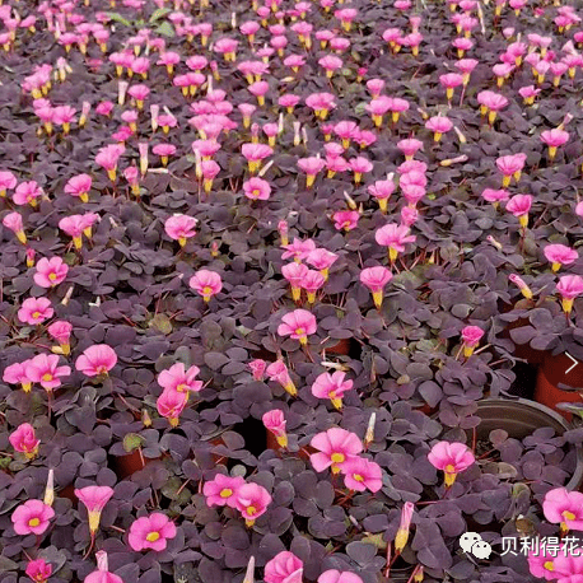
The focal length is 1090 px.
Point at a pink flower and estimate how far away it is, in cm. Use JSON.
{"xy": [335, 449], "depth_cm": 84.7}
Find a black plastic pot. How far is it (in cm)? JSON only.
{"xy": [526, 425], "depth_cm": 94.6}
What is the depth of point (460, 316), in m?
1.015
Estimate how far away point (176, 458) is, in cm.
89.8
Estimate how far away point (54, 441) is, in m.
0.914
